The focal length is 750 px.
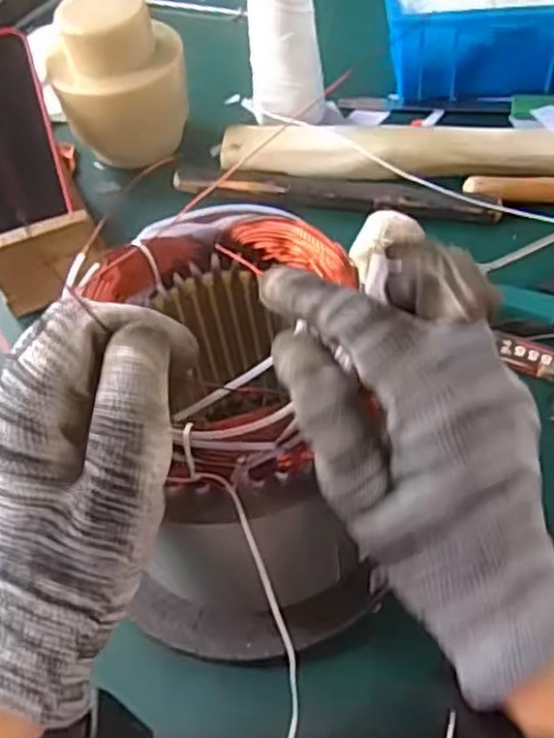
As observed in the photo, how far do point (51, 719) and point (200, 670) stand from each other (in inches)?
7.51

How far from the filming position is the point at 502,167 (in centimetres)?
58.2

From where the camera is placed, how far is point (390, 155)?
0.606 m

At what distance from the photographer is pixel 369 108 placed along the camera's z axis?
700 millimetres

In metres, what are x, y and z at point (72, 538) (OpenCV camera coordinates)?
(-0.060, 0.050, 0.224)

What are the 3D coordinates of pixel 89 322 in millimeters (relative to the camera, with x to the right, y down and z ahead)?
(-57, -14, 232)

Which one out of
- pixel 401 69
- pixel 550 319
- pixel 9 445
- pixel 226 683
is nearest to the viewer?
pixel 9 445

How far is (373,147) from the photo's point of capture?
61.1 centimetres

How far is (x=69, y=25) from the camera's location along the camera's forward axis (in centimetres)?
59.3

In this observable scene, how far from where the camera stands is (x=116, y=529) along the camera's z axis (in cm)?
22.7

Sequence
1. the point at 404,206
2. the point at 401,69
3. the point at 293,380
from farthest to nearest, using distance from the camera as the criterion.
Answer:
the point at 401,69 > the point at 404,206 > the point at 293,380

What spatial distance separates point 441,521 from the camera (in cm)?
23.8

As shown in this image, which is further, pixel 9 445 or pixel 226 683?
pixel 226 683

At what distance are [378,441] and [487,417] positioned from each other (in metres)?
0.037

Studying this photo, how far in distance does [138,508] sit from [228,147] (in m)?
0.455

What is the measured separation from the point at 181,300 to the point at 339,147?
0.291m

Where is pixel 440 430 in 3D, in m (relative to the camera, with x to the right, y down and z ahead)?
(0.052, 0.019, 0.236)

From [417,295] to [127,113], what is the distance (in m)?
0.428

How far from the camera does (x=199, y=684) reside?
407 millimetres

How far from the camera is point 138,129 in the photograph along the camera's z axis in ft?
2.032

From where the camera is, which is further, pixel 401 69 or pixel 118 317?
pixel 401 69

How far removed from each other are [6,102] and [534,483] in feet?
2.376

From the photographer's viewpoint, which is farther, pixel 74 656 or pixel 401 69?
pixel 401 69
